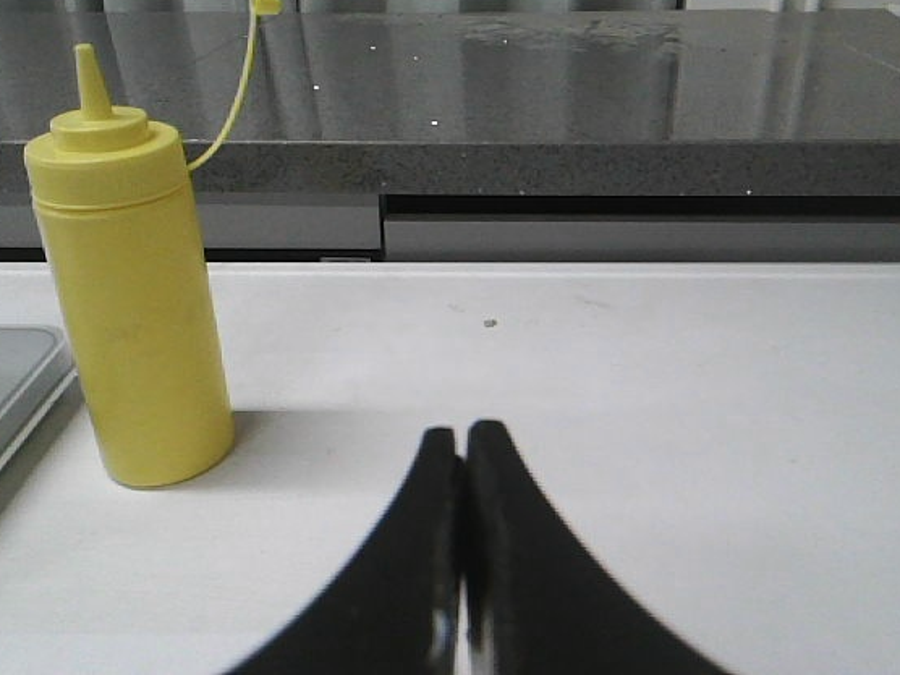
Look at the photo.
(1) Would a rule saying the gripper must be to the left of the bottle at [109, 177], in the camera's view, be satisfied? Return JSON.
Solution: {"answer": "no"}
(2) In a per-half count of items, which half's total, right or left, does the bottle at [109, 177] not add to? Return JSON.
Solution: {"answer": "right"}
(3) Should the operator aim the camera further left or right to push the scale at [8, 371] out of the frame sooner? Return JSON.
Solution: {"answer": "right"}
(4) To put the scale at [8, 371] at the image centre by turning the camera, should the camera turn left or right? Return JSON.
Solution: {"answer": "left"}
